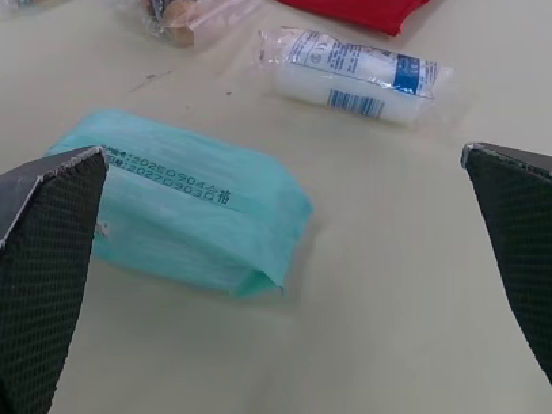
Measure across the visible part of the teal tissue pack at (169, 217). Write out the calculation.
True size ≈ 5.0 cm
Edges: (153, 273), (194, 133)
Size in the image = √((194 − 153)² + (273 − 133)²) = 146 px
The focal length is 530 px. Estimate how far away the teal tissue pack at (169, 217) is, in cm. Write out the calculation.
Distance from the camera = focal length × true size ÷ size in the image = 530 × 5.0 ÷ 146 = 18.2 cm
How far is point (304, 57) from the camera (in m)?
0.234
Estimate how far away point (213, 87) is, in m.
0.246
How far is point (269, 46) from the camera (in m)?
0.244
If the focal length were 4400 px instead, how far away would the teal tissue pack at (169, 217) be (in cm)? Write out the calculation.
Distance from the camera = focal length × true size ÷ size in the image = 4400 × 5.0 ÷ 146 = 150.7 cm
